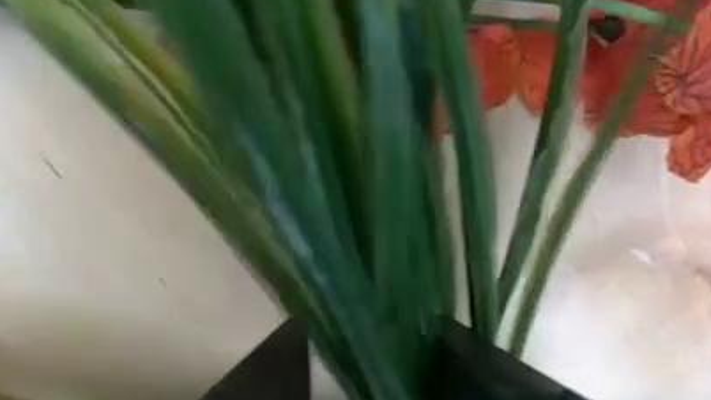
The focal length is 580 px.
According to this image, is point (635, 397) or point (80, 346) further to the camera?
point (635, 397)

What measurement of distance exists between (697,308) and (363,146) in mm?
84

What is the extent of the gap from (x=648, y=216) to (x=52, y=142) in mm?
112

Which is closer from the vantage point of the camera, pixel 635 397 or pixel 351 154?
pixel 351 154

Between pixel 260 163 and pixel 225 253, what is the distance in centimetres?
2.2

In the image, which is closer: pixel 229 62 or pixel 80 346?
pixel 229 62

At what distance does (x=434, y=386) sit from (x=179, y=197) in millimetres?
56

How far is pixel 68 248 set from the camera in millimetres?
103

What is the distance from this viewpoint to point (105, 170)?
0.099 meters

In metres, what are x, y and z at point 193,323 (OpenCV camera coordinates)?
(-0.033, 0.025, 0.112)

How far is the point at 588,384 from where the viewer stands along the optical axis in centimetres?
12.8

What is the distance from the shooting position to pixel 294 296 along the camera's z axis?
0.098 meters

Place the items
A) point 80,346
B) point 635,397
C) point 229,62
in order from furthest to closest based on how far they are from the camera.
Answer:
1. point 635,397
2. point 80,346
3. point 229,62

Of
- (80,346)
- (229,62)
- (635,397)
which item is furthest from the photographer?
(635,397)

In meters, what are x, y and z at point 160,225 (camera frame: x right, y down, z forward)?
(-0.035, 0.005, 0.100)

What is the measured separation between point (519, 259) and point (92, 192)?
0.261 ft

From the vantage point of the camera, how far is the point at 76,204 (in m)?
0.100

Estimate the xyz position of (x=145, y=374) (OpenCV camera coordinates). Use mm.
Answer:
(-44, 36, 114)

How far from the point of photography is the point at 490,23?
97 millimetres

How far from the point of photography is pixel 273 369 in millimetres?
77

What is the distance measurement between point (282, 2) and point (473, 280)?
0.058m

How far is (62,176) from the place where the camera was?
3.88 inches

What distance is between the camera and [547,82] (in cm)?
10.1
